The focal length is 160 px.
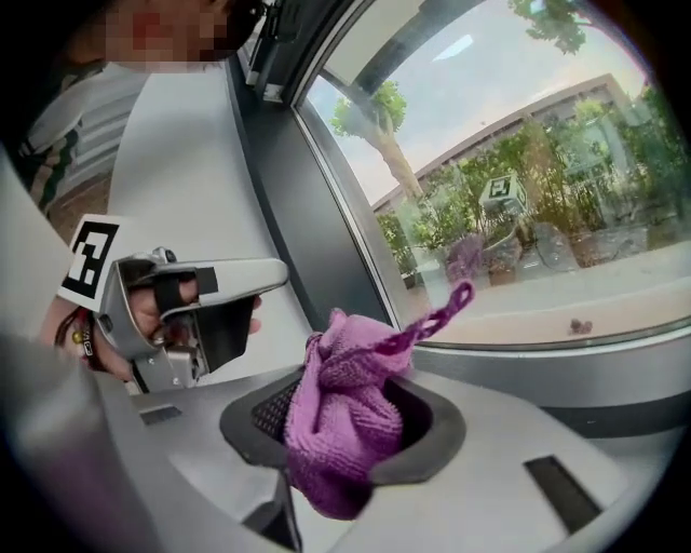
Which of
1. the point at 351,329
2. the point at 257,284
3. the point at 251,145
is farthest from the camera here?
the point at 251,145

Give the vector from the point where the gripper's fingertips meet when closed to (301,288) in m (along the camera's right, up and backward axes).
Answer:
(-0.050, 0.041, -0.104)

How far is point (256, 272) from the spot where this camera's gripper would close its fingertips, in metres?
0.085

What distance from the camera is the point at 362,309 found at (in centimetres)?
24.4

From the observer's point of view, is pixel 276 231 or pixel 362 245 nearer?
pixel 276 231

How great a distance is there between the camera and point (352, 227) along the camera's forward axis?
26.7 centimetres

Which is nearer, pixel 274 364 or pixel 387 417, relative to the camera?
pixel 387 417

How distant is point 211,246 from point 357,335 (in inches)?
9.07

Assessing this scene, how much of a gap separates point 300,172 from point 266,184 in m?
0.066

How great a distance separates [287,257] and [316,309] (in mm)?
79

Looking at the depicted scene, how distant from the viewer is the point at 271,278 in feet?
0.414

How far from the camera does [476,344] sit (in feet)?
0.605

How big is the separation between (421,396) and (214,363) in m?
0.169

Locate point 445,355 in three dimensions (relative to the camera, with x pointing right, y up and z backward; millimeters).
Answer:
(148, -112, -206)

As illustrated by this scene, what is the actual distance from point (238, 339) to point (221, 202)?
0.208 metres

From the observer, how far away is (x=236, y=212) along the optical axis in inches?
8.36

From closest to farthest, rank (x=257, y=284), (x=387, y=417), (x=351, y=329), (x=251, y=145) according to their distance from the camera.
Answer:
(x=387, y=417), (x=351, y=329), (x=257, y=284), (x=251, y=145)

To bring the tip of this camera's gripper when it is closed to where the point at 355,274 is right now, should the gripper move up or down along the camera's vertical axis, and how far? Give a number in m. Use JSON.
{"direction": "up", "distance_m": 0.061}

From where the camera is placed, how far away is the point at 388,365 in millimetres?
77

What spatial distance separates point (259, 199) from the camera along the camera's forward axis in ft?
0.730

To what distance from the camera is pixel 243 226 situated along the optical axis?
0.215 m

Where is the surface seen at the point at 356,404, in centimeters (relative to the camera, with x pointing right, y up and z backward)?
(0.6, -6.3, -7.1)

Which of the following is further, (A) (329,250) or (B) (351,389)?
(A) (329,250)

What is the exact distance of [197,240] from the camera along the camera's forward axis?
0.586ft

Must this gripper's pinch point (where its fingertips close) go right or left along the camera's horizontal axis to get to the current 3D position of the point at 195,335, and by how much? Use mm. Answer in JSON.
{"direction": "left", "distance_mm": 117}

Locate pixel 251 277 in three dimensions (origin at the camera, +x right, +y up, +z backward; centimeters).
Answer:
(-7.1, 0.2, -11.3)

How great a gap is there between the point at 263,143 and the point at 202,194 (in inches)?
5.11
